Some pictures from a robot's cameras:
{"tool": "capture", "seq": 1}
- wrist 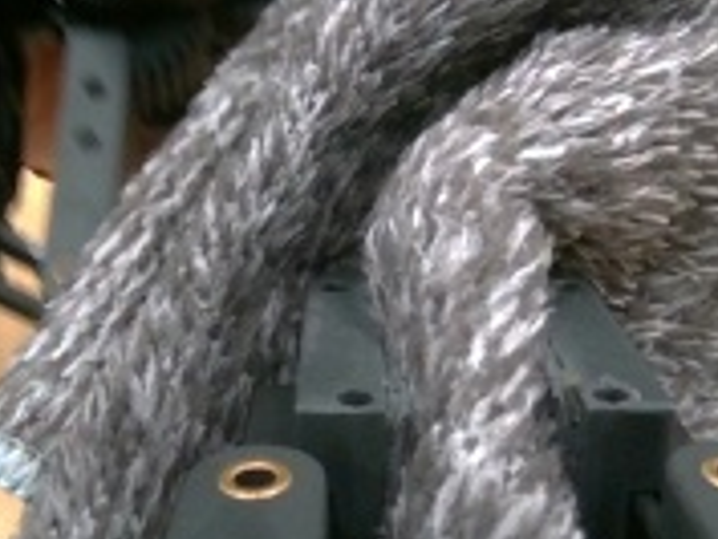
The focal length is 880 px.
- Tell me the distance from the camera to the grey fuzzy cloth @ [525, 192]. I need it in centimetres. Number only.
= 8.6
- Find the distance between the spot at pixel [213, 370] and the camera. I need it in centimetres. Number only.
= 8.6
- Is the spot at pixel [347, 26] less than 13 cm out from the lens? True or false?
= true
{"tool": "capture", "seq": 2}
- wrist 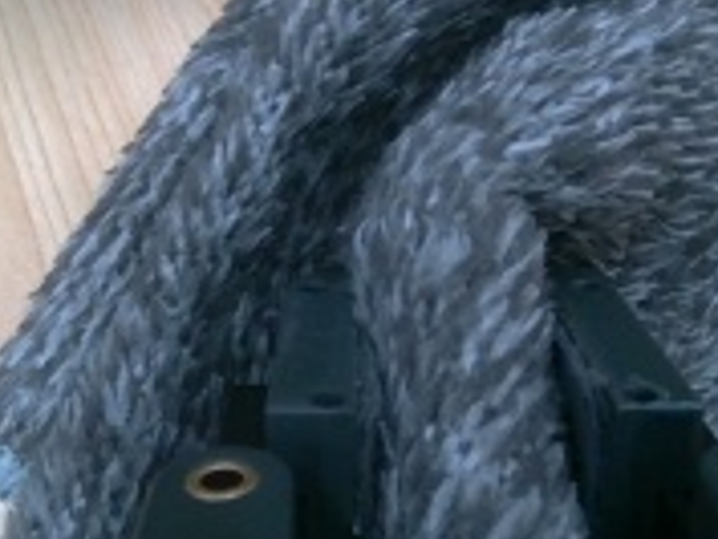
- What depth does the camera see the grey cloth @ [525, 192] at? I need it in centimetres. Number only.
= 9.0
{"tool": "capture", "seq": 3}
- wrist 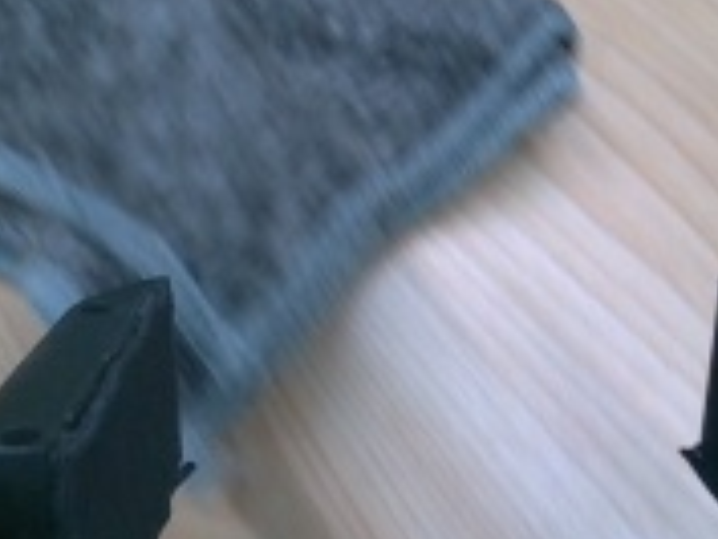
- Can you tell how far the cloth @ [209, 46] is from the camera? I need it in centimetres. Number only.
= 18.9
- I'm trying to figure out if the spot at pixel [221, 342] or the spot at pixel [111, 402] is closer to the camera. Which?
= spot at pixel [111, 402]
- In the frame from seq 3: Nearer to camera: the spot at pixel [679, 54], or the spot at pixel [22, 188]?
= spot at pixel [22, 188]
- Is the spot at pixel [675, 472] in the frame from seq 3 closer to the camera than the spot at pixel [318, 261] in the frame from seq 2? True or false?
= false
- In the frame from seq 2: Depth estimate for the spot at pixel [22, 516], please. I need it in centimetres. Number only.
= 8.7
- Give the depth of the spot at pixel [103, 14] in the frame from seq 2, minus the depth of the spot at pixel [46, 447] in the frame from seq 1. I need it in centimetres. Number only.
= 9.2
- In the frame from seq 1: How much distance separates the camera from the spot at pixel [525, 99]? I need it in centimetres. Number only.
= 8.6
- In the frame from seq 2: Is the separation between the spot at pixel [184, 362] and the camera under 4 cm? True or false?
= false
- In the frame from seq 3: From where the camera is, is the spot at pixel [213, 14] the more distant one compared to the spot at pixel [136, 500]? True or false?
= true
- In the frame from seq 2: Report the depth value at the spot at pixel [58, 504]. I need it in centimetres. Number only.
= 8.6
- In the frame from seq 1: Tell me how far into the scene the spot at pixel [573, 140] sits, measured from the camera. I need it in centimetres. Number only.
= 8.6
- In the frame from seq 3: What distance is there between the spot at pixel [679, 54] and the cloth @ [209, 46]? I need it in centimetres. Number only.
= 11.7
